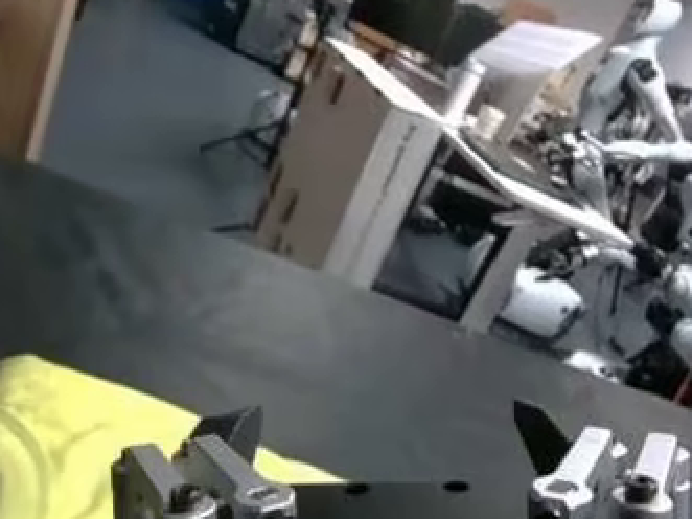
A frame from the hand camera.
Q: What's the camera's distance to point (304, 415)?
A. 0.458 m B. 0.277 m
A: A. 0.458 m
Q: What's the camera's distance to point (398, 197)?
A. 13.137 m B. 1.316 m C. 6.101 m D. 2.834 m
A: B. 1.316 m
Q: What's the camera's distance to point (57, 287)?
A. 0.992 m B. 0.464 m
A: B. 0.464 m
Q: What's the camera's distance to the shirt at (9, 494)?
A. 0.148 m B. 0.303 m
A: B. 0.303 m
